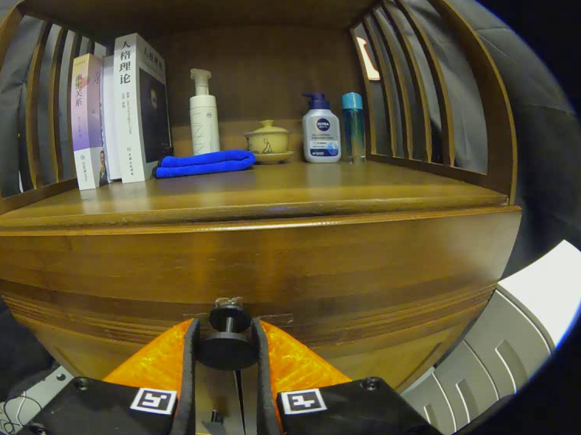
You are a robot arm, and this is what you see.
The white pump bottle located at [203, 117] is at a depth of 35 cm.
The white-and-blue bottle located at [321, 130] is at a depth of 40 cm.
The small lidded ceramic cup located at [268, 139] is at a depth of 39 cm.
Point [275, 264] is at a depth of 15 cm.
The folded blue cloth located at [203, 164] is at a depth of 31 cm.
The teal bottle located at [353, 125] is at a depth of 40 cm.
